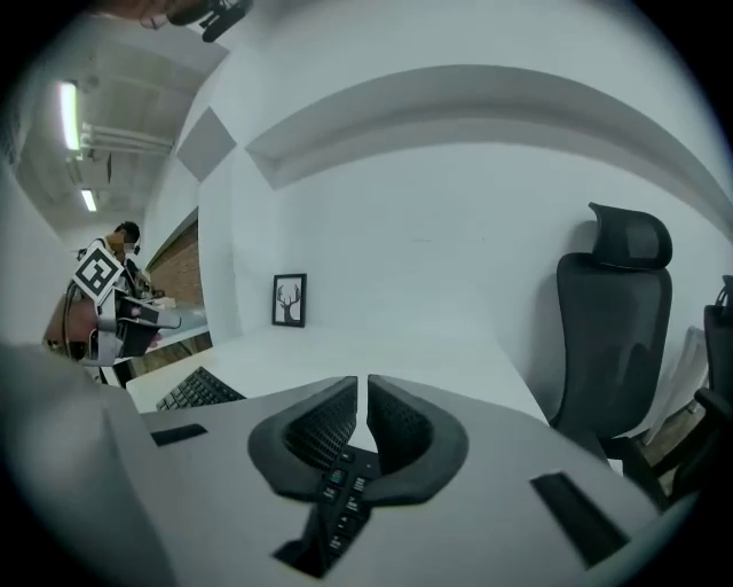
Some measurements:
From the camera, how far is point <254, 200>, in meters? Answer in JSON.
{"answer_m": 0.567}
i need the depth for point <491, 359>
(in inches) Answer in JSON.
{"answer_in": 13.2}
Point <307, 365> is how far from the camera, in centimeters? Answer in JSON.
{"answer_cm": 38.4}
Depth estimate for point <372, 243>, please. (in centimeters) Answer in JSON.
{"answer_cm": 52.3}
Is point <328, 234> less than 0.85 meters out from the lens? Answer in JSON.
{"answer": true}
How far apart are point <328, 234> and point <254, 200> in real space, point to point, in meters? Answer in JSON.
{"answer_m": 0.343}
